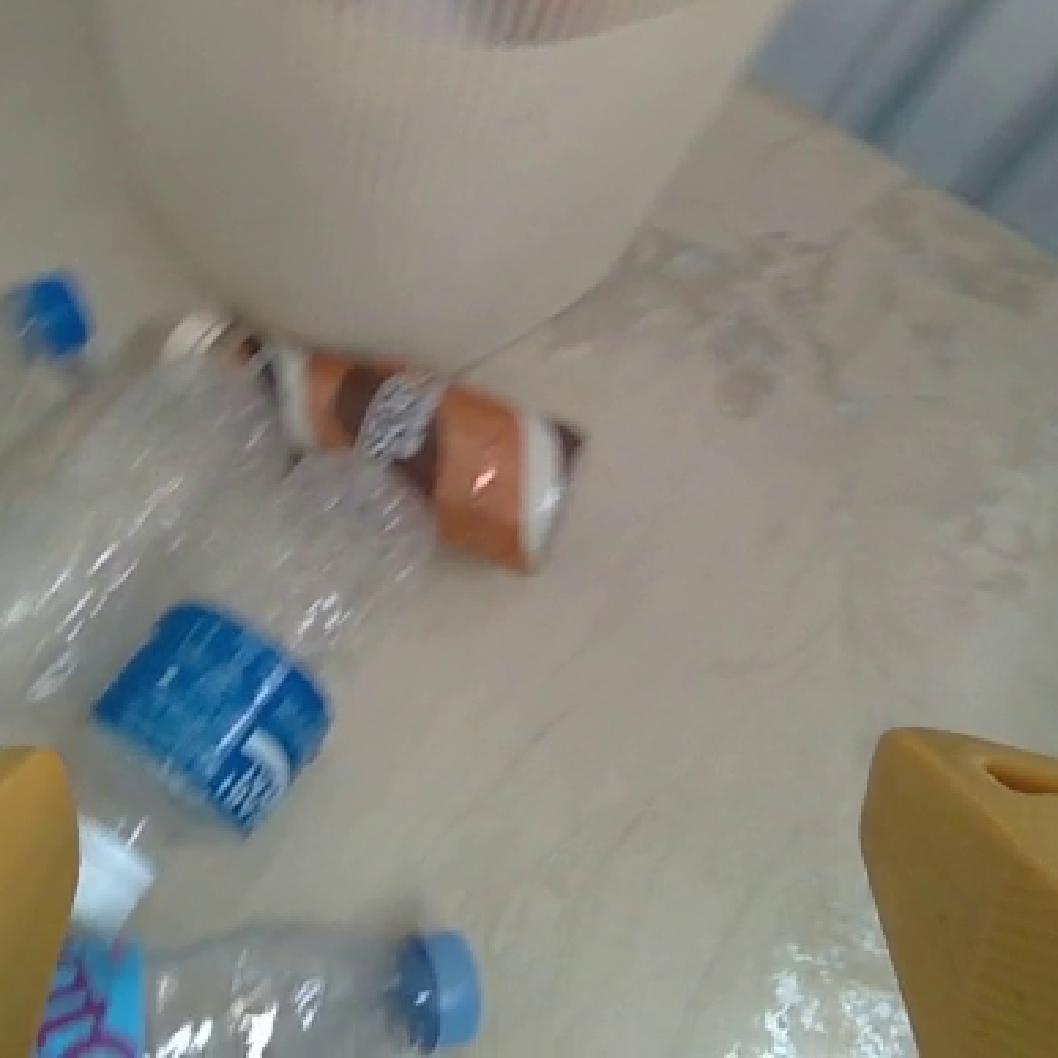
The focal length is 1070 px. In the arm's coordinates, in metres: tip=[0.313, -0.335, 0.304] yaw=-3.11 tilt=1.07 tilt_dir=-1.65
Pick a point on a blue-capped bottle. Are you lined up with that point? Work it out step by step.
Blue-capped bottle: pixel (272, 991)
Spot straight below the gripper: (275, 1017)
Offset right in the picture ≈ -0.001 m
Offset up in the picture ≈ 0.007 m
Picture right, in the arm's axes = (cos(yaw), sin(yaw)) = (cos(-3.11), sin(-3.11)) = (-1.000, -0.032)
Picture up, in the arm's axes = (-sin(yaw), cos(yaw)) = (0.032, -1.000)
Move = offset right × picture right + offset up × picture up = -0.001 × (-1.000, -0.032) + 0.007 × (0.032, -1.000) = (0.001, -0.007) m
New position = tip + move = (0.313, -0.335) + (0.001, -0.007) = (0.314, -0.342) m
Length of the move = √(0.001² + (-0.007)²) = 0.007 m
Lined up (within 0.02 m)? 0.007 < 0.02, so yes
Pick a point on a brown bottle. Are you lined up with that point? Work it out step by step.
Brown bottle: pixel (436, 466)
Spot straight below the gripper: (275, 1017)
Offset right in the picture ≈ 0.036 m
Offset up in the picture ≈ 0.166 m
Picture right, in the arm's axes = (cos(yaw), sin(yaw)) = (cos(-3.11), sin(-3.11)) = (-1.000, -0.032)
Picture up, in the arm's axes = (-sin(yaw), cos(yaw)) = (0.032, -1.000)
Move = offset right × picture right + offset up × picture up = 0.036 × (-1.000, -0.032) + 0.166 × (0.032, -1.000) = (-0.031, -0.167) m
New position = tip + move = (0.313, -0.335) + (-0.031, -0.167) = (0.282, -0.502) m
Length of the move = √((-0.031)² + (-0.167)²) = 0.170 m
Lined up (within 0.02 m)? 0.170 ≥ 0.02, so no
